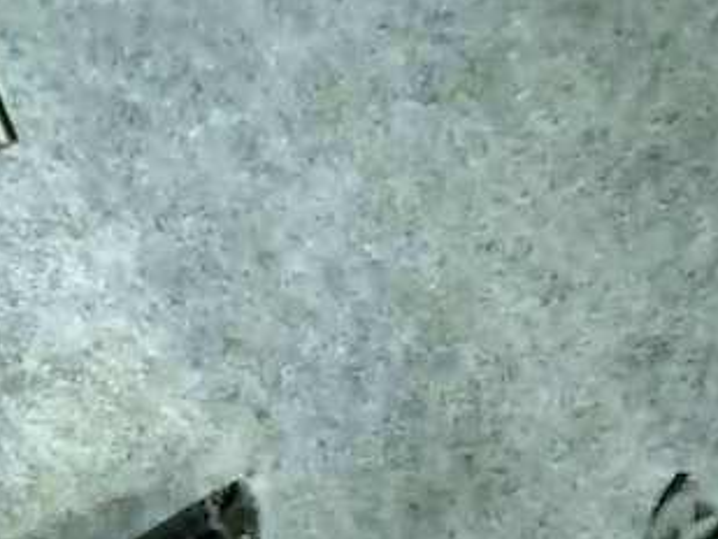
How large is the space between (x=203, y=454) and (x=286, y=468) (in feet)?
0.04

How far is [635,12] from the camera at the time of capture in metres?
0.13

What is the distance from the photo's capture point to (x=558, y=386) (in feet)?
0.48

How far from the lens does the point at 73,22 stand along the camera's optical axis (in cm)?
12.2

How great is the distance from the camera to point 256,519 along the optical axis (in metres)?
0.12

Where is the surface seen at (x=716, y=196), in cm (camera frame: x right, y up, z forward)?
(4.7, 0.9, 14.1)

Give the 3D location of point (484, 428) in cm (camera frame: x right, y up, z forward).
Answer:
(1.8, -2.2, 14.6)

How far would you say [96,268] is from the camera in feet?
0.43

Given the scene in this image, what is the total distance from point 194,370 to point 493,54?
0.180 ft

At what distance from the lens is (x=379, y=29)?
0.13 meters

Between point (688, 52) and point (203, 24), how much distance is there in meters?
0.06

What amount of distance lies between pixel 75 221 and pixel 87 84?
0.054ft

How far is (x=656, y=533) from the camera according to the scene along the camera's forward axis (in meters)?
0.11

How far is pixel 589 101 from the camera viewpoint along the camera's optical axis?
134mm

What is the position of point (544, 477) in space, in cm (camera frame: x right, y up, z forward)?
(2.7, -3.0, 15.0)

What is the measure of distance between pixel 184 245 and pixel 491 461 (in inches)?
2.09

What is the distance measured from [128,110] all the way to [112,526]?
0.187 ft

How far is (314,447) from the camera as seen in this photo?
143 mm
